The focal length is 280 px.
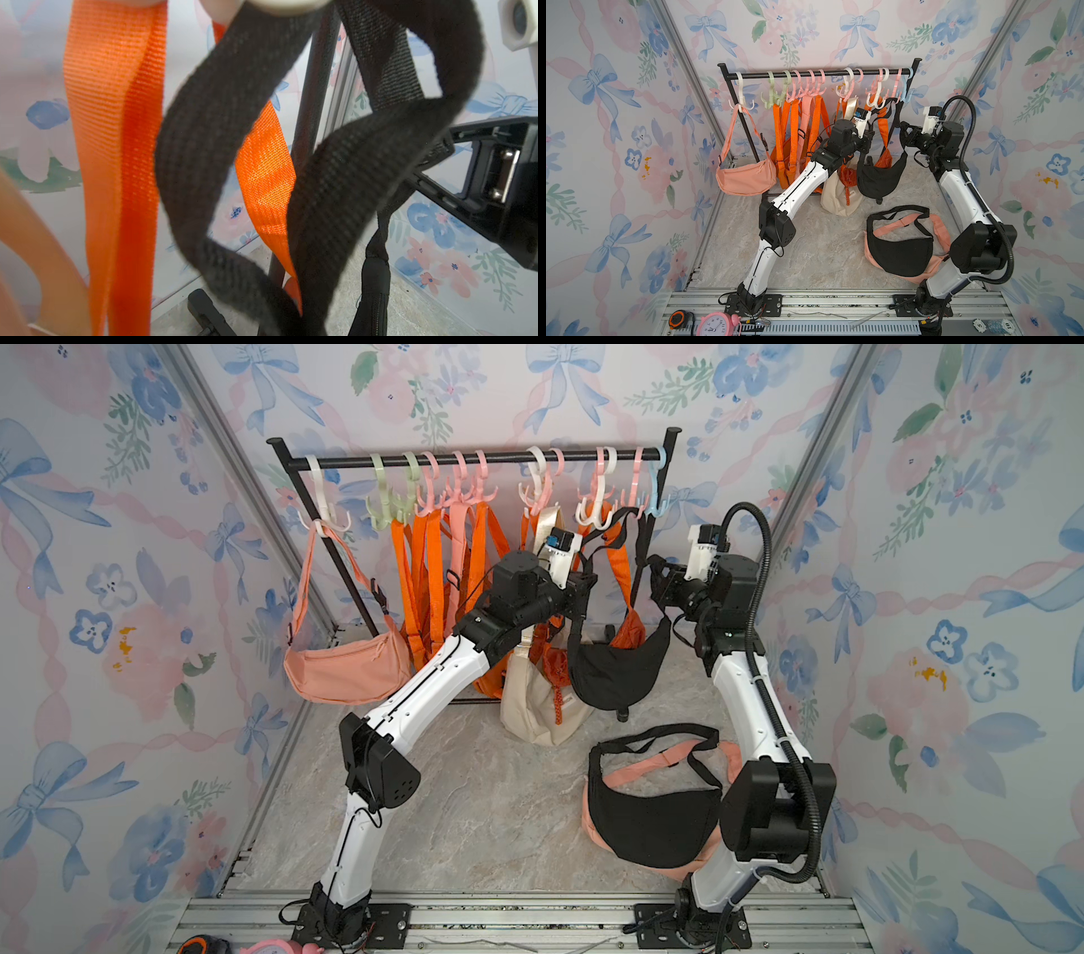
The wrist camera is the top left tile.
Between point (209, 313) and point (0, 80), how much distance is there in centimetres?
37.4

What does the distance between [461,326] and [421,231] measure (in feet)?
0.567

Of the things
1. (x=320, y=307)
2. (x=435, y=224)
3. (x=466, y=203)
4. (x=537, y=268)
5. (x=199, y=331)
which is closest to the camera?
(x=320, y=307)

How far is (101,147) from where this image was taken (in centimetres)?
9.0

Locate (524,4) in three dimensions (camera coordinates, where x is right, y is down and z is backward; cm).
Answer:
(13.5, -8.1, -12.8)

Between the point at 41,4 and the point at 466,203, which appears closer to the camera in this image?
the point at 466,203

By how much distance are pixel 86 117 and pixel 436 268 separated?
26.40 inches

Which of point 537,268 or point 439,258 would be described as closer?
point 537,268

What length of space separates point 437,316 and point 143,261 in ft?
1.972

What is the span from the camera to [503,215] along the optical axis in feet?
0.437

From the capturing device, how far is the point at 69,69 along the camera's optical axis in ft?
0.308

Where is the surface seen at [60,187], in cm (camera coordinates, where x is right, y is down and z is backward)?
(-21.4, 1.7, -32.0)

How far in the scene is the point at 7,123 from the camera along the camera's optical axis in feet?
0.873

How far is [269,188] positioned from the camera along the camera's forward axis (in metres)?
0.169

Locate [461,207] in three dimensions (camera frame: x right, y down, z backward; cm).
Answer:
(11.5, 2.2, -15.5)

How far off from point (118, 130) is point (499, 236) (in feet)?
0.582

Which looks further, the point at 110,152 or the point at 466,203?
the point at 466,203

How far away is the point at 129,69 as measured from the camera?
81 millimetres

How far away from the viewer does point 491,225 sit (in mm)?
140

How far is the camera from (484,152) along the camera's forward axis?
0.142 meters

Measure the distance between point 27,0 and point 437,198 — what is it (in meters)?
0.332

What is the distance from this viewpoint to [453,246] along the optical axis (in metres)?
0.528

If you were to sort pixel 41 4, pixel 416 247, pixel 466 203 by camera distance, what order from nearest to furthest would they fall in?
1. pixel 466 203
2. pixel 41 4
3. pixel 416 247
